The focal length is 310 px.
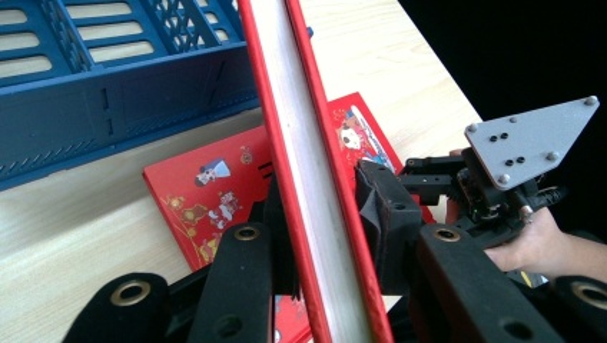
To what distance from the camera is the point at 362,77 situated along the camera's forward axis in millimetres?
414

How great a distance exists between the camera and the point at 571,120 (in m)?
0.201

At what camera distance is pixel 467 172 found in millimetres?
255

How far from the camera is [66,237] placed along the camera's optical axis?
0.700ft

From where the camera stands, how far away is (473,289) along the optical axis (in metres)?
0.057

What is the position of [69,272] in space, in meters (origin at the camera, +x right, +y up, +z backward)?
(-0.156, -0.069, -0.207)

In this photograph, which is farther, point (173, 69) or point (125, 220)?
point (125, 220)

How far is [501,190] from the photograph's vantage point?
210mm

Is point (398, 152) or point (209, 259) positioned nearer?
point (209, 259)

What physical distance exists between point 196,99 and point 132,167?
7.6 cm

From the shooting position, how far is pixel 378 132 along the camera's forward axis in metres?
0.348

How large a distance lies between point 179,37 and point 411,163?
23.4 centimetres

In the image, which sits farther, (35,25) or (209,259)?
(35,25)

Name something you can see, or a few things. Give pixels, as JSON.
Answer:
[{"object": "book", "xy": [299, 129]}]

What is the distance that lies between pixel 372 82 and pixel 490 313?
1.316 feet

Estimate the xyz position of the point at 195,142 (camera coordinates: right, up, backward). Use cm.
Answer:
(-9.6, 2.6, -28.1)

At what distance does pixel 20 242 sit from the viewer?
20.2 centimetres

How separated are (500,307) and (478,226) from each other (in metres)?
0.220
